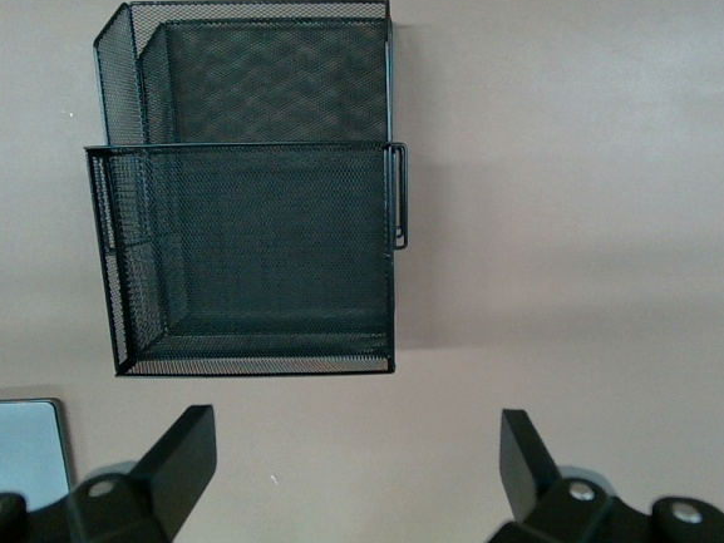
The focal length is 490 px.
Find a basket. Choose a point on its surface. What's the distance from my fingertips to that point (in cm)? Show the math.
Where the fingertips would meet: at (362, 420), depth ≈ 16.4 cm
Basket: at (250, 203), depth ≈ 54.1 cm
Forward = object depth - fingertip depth = 54.1 - 16.4 = 37.7 cm
Right of the fingertips ≈ -15.0 cm
Down from the fingertips ≈ -10.5 cm
Total distance = sqrt(forward^2 + right^2 + down^2) = sqrt(37.7^2 + (-15.0)^2 + (-10.5)^2) = 41.9 cm
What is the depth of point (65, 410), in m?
0.594
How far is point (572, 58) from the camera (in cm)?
52.4
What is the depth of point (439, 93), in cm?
53.0
